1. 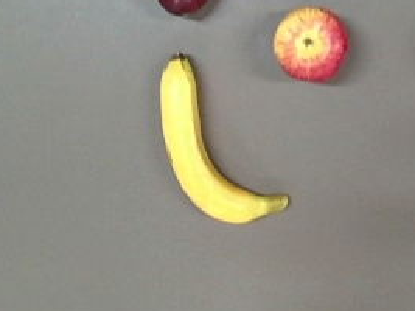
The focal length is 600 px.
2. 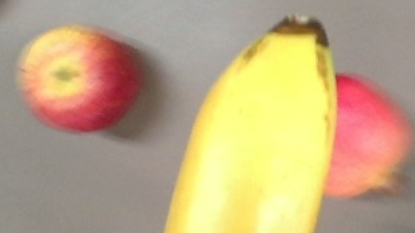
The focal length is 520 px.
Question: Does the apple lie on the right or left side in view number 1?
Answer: right

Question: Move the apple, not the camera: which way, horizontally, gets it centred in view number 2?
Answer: right

